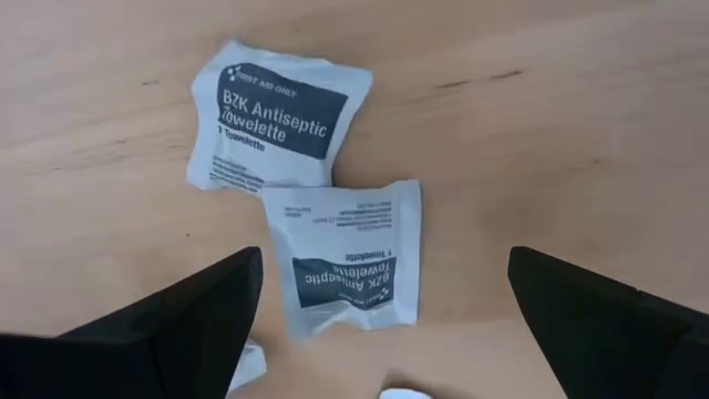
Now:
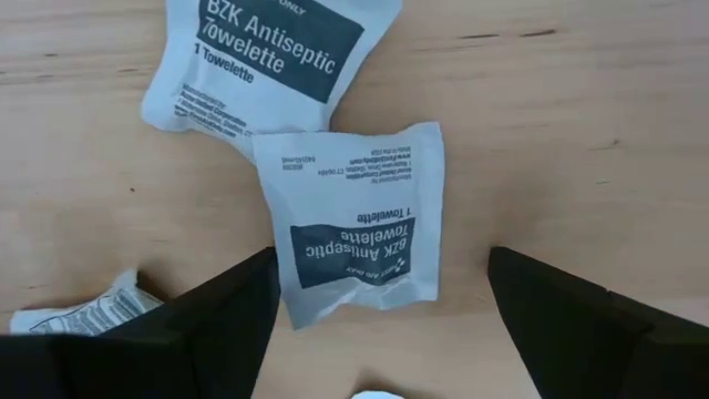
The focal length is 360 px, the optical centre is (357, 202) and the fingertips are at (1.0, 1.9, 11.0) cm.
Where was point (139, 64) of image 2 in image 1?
[181, 141]
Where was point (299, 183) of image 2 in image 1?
[298, 227]
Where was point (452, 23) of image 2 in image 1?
[425, 77]
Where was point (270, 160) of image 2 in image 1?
[275, 208]
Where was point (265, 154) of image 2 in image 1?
[271, 203]
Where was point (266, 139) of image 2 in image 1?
[272, 192]
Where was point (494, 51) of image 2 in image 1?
[467, 95]
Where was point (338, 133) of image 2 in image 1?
[331, 188]
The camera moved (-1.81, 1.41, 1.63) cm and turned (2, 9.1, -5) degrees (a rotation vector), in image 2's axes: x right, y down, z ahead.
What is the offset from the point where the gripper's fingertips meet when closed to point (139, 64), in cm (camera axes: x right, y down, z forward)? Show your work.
Same point in image 1: (181, 141)
Lens distortion: small
With the camera's turn undone = (181, 141) rotated by (-2, -9.1, 5) degrees = (111, 130)
Shift in y = 130 - 64 = 66 px
Pixels from centre = 130 - 202 = -72 px
Depth = (focal length * move down - pixels from centre * move ahead) / shift = (360 * 1.41 - (-72) * 1.63) / 66 = (507.6 - (-117.36)) / 66 = 624.96 / 66 = 9.5 cm
Right of the camera = (x - centre x) * depth / focal length = (139 - 357) * 9.5 / 360 = -5.8 cm
Down from the camera = (y - centre y) * depth / focal length = (64 - 202) * 9.5 / 360 = -3.6 cm
Offset = (right, down, depth) - fingertips = (-5.8, -3.6, 9.5) - (1.0, 1.9, 11.0) = (-6.8, -5.5, -1.5) cm
If I closed now, would that point be between the fingertips? no
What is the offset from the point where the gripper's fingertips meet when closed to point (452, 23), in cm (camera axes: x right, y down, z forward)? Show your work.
Same point in image 1: (425, 77)
Lens distortion: small
With the camera's turn undone = (425, 77) rotated by (-2, -9.1, 5) degrees = (376, 97)
Shift in x = 376 - 452 = -76 px
Pixels from centre = 376 - 357 = 19 px
Depth = (focal length * move right - pixels from centre * move ahead) / shift = (360 * (-1.81) - 19 * 1.63) / (-76) = (-651.6 - 30.97) / (-76) = -682.57 / (-76) = 9.0 cm
Right of the camera = (x - centre x) * depth / focal length = (452 - 357) * 9.0 / 360 = 2.4 cm
Down from the camera = (y - centre y) * depth / focal length = (23 - 202) * 9.0 / 360 = -4.5 cm
Offset = (right, down, depth) - fingertips = (2.4, -4.5, 9.0) - (1.0, 1.9, 11.0) = (1.4, -6.4, -2.0) cm
If I closed now, would that point be between the fingertips? no
